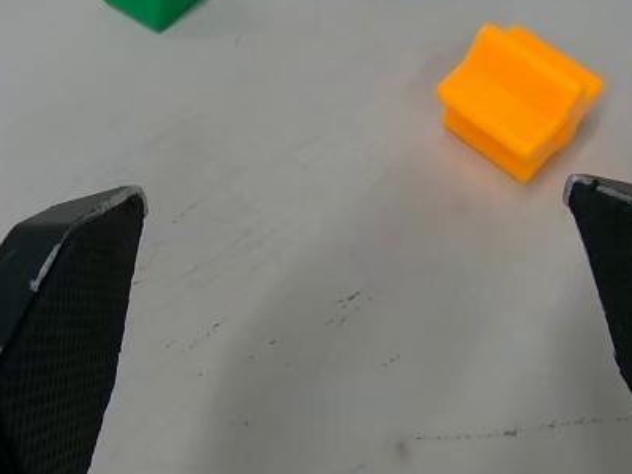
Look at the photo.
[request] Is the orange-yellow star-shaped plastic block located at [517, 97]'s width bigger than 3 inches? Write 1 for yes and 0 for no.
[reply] 0
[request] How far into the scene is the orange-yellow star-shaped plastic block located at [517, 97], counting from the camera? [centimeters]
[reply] The orange-yellow star-shaped plastic block located at [517, 97] sits about 15.1 centimeters away.
